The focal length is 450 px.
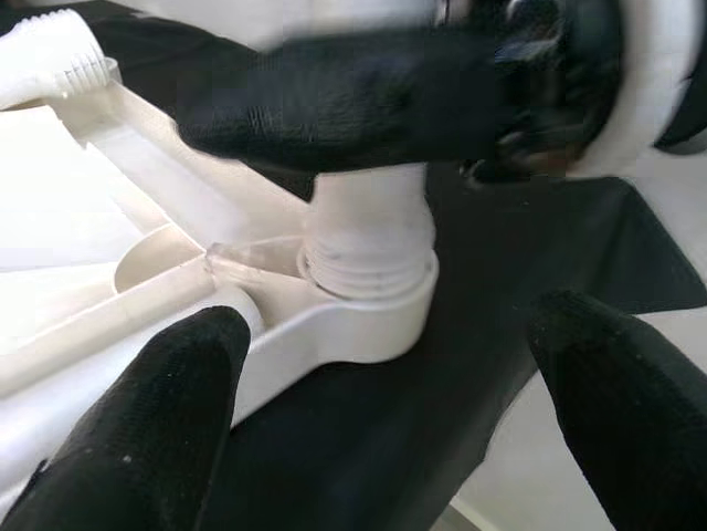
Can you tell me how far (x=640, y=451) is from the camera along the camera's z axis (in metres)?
0.068

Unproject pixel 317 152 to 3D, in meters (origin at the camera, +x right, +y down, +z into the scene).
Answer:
(-0.008, -0.023, 0.089)

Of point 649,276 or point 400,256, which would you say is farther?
point 649,276

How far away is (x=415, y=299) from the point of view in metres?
0.174

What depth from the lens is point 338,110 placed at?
0.085 metres

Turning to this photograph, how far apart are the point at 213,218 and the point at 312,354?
12.3 centimetres

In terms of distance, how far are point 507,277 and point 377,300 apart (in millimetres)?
105

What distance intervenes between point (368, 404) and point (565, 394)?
11.2 centimetres

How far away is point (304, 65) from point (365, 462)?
141 mm

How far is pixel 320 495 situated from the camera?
0.161 metres

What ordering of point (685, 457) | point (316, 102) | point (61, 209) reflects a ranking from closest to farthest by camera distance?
point (685, 457)
point (316, 102)
point (61, 209)

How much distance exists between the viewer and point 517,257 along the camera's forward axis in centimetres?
25.7

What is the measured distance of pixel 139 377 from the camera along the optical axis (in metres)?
0.069

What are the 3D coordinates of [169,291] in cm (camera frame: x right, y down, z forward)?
(-7.8, 0.9, 18.8)

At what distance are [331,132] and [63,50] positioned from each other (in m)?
0.314

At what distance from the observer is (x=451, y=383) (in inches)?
7.68

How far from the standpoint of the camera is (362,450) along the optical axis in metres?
0.173

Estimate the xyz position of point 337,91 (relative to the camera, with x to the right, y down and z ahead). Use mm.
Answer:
(-4, -33, 84)

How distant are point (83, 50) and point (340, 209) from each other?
27.2 cm

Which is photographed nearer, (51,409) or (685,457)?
(685,457)

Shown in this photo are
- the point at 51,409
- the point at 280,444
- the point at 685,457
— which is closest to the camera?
the point at 685,457

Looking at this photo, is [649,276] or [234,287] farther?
[649,276]

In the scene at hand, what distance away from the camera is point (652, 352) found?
2.75 inches
